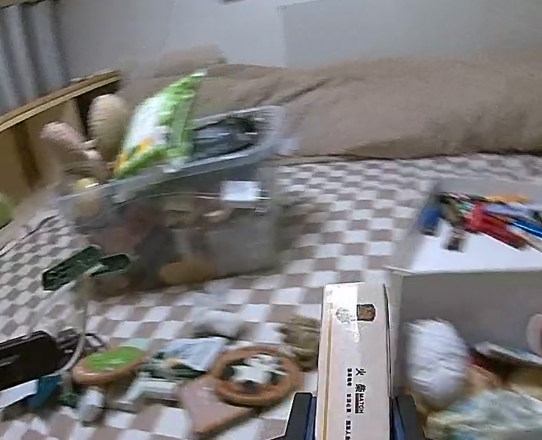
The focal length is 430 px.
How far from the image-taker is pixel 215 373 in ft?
1.420

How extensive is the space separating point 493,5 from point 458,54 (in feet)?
0.621

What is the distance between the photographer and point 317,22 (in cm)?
120.7

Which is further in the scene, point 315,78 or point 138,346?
point 315,78

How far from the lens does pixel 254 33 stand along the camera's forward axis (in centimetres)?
128.1

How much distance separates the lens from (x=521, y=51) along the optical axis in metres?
1.027

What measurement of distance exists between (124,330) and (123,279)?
0.124 m

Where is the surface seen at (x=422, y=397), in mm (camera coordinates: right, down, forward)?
(114, 135, 296)

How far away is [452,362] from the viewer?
11.80 inches

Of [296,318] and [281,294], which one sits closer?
[296,318]

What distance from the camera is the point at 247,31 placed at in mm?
1286

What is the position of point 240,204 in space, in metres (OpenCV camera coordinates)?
(-0.044, -0.022, 0.612)

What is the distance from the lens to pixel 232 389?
406mm

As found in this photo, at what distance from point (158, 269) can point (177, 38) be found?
3.238ft

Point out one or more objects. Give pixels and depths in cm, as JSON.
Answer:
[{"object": "smaller pen tray", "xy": [499, 250], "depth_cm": 55.9}, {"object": "long matchbox", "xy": [354, 376], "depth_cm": 10.4}]

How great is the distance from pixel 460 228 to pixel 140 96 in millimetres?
963

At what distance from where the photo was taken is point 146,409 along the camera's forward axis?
435 millimetres

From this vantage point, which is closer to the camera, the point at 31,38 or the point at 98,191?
the point at 98,191
